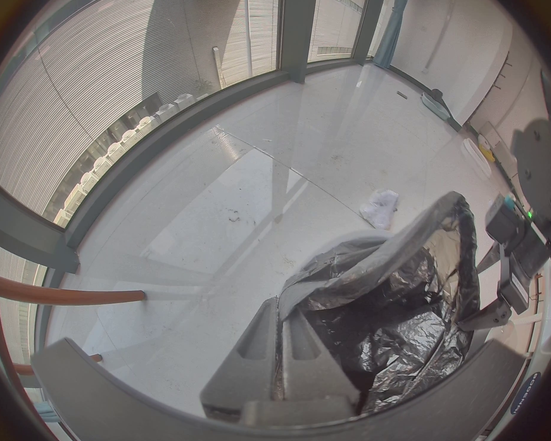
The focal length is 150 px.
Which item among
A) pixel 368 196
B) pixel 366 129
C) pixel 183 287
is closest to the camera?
pixel 183 287

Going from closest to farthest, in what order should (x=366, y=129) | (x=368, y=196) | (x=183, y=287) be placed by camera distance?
(x=183, y=287) → (x=368, y=196) → (x=366, y=129)

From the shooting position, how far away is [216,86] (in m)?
0.556

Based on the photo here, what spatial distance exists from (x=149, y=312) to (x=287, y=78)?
1.308 metres

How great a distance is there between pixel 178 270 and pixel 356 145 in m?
0.778

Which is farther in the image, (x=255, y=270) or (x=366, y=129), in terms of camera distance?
(x=366, y=129)

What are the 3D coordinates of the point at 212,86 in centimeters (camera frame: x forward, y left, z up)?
(53.9, 28.9, 62.1)

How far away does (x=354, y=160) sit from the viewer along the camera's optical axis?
532 mm

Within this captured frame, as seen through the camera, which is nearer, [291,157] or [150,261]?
[150,261]

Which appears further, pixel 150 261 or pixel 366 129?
pixel 366 129

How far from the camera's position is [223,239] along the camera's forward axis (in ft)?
1.311

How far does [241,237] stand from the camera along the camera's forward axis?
0.404 metres

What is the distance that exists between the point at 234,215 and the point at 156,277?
0.286 meters

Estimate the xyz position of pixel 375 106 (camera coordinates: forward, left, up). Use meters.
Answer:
(0.726, -0.631, 0.719)

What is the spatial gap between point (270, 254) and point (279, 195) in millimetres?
180

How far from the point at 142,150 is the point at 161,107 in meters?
0.185

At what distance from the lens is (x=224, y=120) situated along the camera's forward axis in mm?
609

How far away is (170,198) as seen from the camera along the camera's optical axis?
1.462 ft

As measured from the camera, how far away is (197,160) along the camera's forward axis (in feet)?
1.674

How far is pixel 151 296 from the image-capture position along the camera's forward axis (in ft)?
1.065

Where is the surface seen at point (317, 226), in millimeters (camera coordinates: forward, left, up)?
(424, -117, -16)

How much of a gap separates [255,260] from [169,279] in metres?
0.242

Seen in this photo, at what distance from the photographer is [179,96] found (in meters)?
0.462
